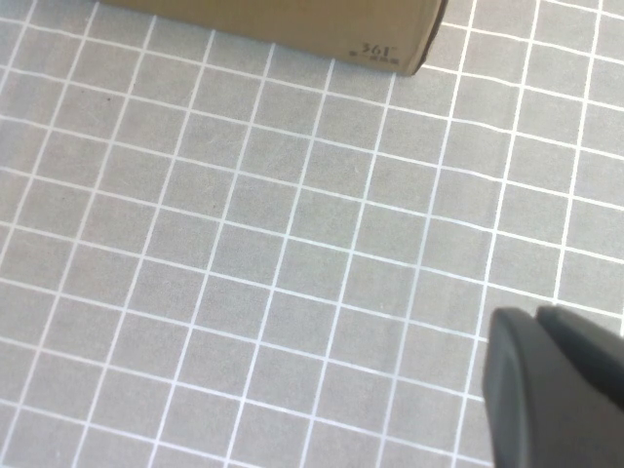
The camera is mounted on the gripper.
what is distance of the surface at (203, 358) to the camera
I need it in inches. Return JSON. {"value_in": 15.9}
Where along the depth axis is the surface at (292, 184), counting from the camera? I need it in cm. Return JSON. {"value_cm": 43.3}
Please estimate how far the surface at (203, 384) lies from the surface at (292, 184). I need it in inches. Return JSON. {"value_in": 6.1}
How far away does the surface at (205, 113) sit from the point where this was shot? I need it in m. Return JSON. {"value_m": 0.448}
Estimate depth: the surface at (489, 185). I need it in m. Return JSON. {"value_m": 0.432}
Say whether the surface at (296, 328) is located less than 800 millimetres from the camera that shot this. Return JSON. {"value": true}
